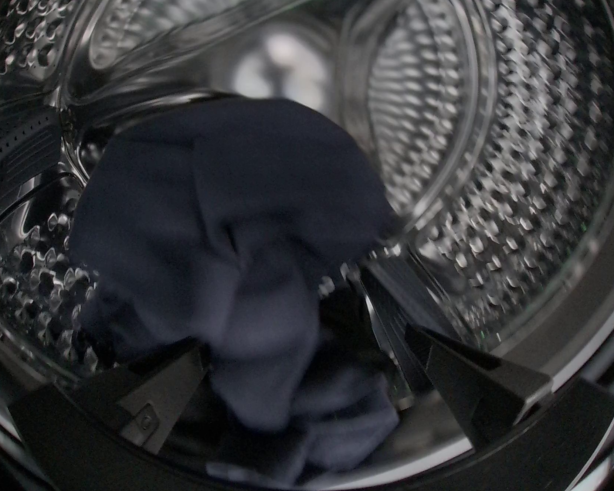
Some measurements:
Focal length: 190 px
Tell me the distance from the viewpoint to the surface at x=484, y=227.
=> I'd say 171 millimetres.
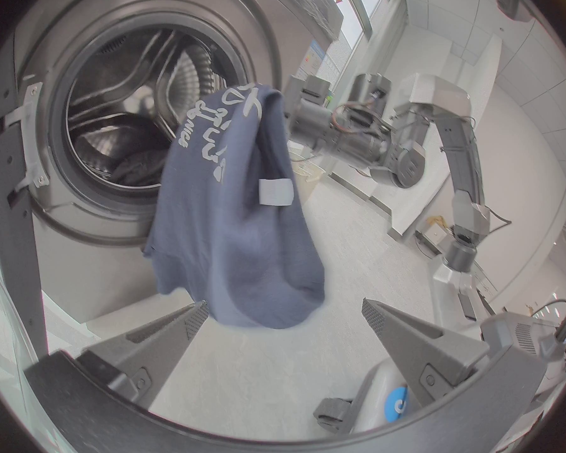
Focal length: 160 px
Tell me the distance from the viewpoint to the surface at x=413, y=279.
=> I'd say 1118 millimetres.
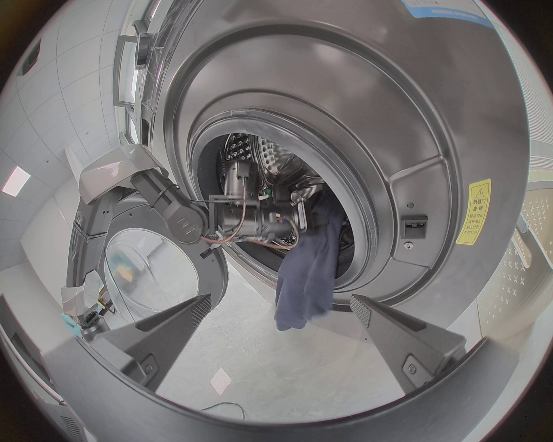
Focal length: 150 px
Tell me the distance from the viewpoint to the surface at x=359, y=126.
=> I'd say 80 millimetres.
